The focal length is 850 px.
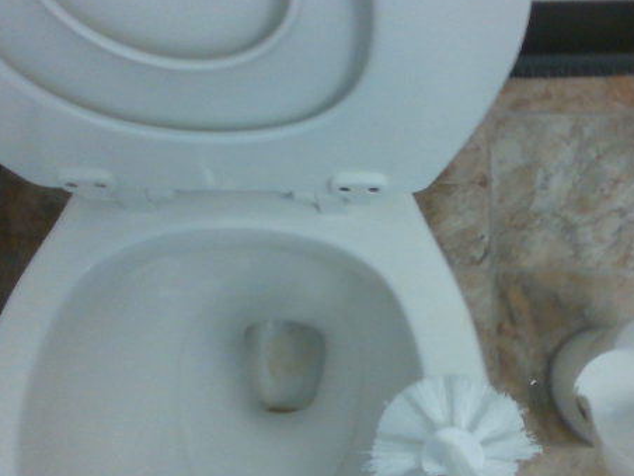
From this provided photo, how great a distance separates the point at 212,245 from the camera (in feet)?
2.139

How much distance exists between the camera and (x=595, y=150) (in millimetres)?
994

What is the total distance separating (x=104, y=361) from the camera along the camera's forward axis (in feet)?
2.269

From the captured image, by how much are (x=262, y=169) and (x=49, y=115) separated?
0.434 ft

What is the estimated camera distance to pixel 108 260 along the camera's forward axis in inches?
24.87

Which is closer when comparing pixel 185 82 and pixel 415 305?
pixel 185 82

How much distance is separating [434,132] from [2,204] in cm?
69.9

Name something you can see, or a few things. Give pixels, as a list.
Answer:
- brush (453,445)

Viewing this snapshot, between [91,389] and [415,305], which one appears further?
[91,389]

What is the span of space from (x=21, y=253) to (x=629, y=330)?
2.235ft

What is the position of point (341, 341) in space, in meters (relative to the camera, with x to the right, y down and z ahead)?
(0.022, 0.095, 0.777)

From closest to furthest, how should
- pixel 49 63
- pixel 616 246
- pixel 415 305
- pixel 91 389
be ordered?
pixel 49 63
pixel 415 305
pixel 91 389
pixel 616 246

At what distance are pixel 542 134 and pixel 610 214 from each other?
125mm

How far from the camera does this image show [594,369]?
81.8cm

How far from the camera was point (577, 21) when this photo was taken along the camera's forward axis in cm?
95.5

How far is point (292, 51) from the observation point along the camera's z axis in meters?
0.464

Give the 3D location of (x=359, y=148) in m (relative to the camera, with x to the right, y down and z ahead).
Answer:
(0.026, -0.055, 0.522)

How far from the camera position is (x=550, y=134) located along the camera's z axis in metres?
1.007
